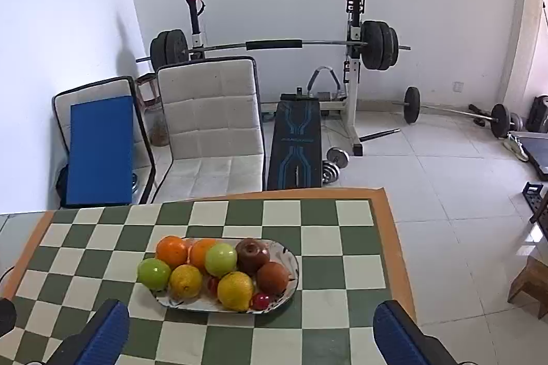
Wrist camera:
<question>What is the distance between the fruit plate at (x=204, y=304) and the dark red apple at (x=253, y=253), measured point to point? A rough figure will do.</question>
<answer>5 inches</answer>
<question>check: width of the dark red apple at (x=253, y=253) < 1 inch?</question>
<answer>no</answer>
